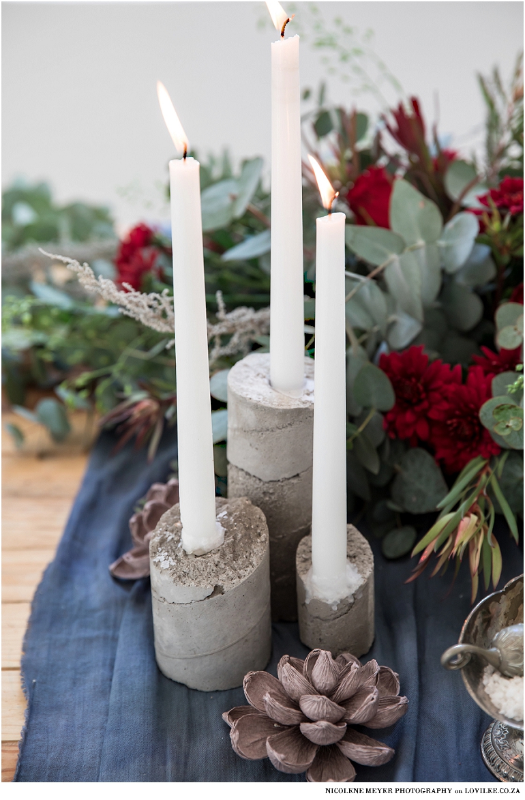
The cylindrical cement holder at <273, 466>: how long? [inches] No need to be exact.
6 in.
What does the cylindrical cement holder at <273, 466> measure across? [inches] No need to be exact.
2 in.
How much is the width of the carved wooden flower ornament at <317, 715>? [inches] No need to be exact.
4 in.
